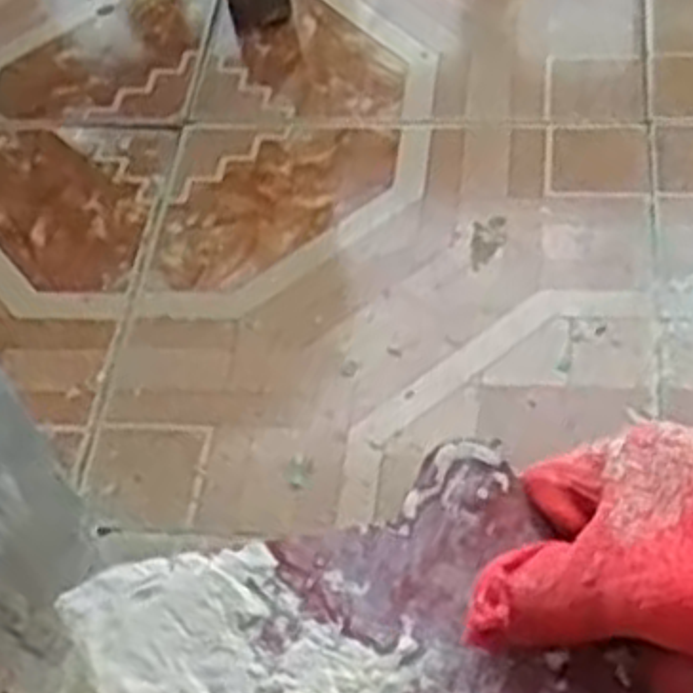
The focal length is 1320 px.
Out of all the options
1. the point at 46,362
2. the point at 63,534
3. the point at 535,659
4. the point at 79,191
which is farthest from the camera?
the point at 79,191

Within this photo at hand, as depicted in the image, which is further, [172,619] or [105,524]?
[105,524]

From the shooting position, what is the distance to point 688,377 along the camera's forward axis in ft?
2.252

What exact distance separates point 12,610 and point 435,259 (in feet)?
1.023

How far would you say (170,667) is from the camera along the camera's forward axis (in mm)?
351

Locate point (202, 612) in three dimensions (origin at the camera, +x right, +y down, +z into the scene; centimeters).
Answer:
(-3.8, 7.0, 35.6)

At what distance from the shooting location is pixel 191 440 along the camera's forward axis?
70.4cm

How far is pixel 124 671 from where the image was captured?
1.158 ft

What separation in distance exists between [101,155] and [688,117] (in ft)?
1.231

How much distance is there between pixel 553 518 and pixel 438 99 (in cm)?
53.5

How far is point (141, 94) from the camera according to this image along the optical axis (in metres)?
0.886

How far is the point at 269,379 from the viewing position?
2.368 ft

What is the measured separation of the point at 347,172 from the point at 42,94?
22.6 cm

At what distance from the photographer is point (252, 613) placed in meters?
0.354

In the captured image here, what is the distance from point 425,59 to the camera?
2.828 ft

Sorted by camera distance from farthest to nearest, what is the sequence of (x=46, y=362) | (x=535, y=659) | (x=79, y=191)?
(x=79, y=191)
(x=46, y=362)
(x=535, y=659)

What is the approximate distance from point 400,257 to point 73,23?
34.0 centimetres

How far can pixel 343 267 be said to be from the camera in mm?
760

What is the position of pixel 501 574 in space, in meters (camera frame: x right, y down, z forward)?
(0.040, 0.058, 0.336)

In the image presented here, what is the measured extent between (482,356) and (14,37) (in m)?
0.459

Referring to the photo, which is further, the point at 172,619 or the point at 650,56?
the point at 650,56

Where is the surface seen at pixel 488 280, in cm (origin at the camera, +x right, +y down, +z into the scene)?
(8.1, -3.7, 74.4)

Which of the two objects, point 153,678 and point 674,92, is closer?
point 153,678
